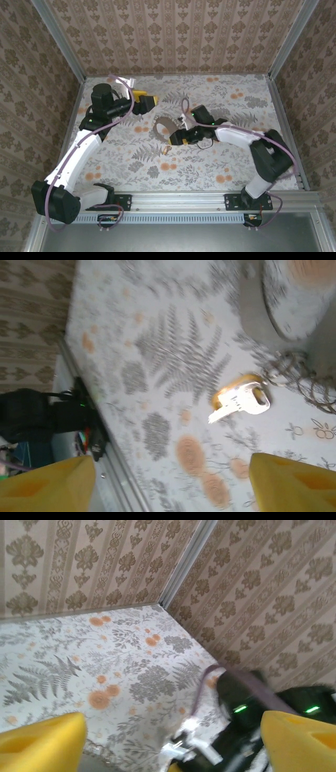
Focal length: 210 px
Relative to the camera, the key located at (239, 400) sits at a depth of 6.6 inches.
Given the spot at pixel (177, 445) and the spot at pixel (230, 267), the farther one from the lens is the spot at pixel (177, 445).
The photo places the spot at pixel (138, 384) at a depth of 11.2 inches.
